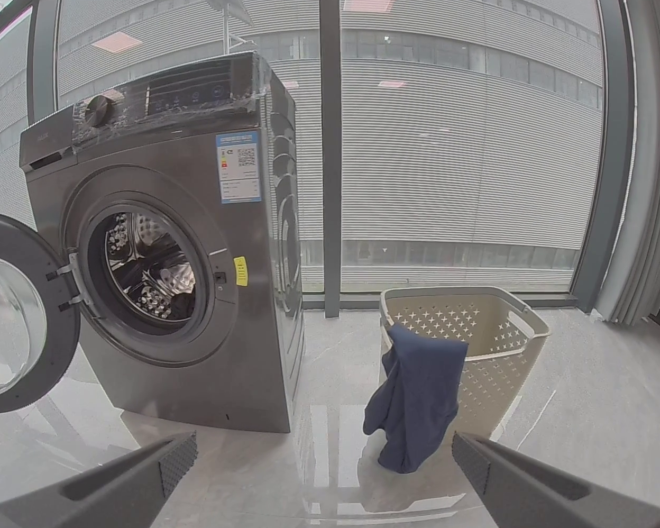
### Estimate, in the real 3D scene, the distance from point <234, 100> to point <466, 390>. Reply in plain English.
The distance of point <234, 100> from point <466, 390> is about 69.3 cm.

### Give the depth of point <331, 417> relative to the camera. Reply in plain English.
The estimated depth of point <331, 417> from the camera is 71.0 cm.

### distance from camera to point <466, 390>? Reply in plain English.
The camera sees point <466, 390> at a depth of 52.3 cm.

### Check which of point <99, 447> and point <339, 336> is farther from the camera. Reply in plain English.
Of point <99, 447> and point <339, 336>, the one farther from the camera is point <339, 336>.

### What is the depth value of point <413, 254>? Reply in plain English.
Relative to the camera, point <413, 254> sits at a depth of 129.7 cm.

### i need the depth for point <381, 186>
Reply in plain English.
Seen from the camera, point <381, 186> lies at a depth of 118.1 cm.

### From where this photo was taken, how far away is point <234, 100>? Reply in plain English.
The depth at point <234, 100> is 36.6 cm.

